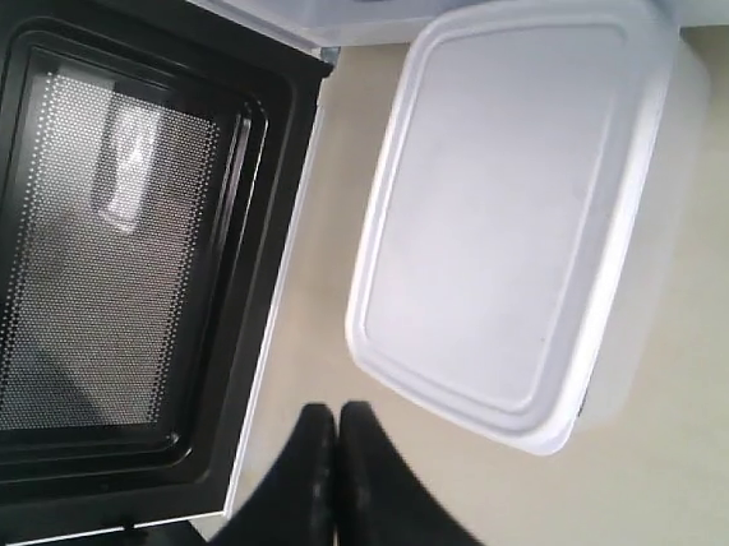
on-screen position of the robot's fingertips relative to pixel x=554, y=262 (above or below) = below
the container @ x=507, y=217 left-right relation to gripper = right
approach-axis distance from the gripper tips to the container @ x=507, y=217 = 160 mm
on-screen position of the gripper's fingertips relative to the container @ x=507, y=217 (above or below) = below
